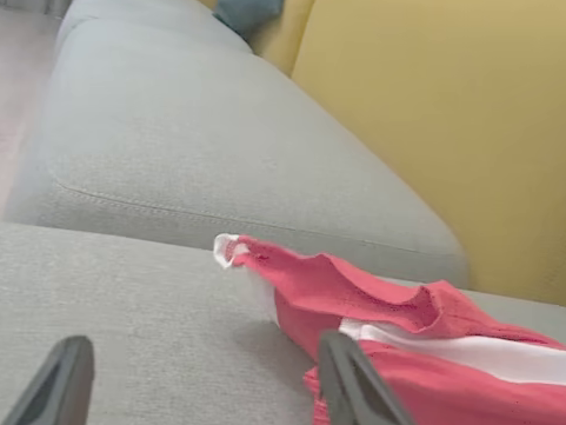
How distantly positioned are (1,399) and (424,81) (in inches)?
36.46

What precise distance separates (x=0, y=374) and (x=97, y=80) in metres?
0.71

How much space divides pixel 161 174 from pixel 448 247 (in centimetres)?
37.5

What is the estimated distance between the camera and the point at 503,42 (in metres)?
0.89

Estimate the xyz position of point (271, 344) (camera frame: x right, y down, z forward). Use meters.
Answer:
(-0.007, 0.079, 0.342)

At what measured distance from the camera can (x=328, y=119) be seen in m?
1.14

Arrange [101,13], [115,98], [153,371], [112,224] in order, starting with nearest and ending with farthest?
[153,371] → [112,224] → [115,98] → [101,13]

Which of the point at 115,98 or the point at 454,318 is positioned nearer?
the point at 454,318

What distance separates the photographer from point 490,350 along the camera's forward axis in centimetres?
25.3

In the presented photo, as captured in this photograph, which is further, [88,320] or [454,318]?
[88,320]

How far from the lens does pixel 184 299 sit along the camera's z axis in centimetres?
36.5

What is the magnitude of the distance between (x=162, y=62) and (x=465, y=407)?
0.98m

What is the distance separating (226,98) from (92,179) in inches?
16.04

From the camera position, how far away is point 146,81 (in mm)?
933

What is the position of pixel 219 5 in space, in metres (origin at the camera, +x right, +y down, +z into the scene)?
(-0.220, -0.691, 2.047)

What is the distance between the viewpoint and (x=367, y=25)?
4.256ft

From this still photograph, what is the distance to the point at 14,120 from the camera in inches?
65.86

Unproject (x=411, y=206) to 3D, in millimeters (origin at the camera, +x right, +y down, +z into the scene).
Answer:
(170, -5, 814)

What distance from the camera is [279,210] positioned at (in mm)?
665

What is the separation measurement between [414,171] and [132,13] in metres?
1.04

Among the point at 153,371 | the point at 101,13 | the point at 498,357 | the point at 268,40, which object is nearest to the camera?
the point at 498,357

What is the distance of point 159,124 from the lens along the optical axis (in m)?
0.74

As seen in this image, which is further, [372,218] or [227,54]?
[227,54]
